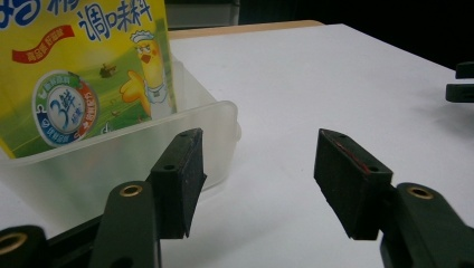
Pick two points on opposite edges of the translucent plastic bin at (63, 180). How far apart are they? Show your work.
Actual span ≈ 11.6 cm
Edge pixels: (38, 211), (232, 102)
Span in the image = sqrt((232 - 38)^2 + (211 - 102)^2) = 223 px
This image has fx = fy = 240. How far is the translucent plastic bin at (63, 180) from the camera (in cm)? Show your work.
Distance = focal length * actual span / span in the image = 240 * 11.6 / 223 = 12.5 cm
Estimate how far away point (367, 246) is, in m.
0.183
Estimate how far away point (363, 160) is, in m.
0.076
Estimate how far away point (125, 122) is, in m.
0.168
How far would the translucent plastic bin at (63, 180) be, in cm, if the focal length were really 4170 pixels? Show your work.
Distance = focal length * actual span / span in the image = 4170 * 11.6 / 223 = 216.9 cm
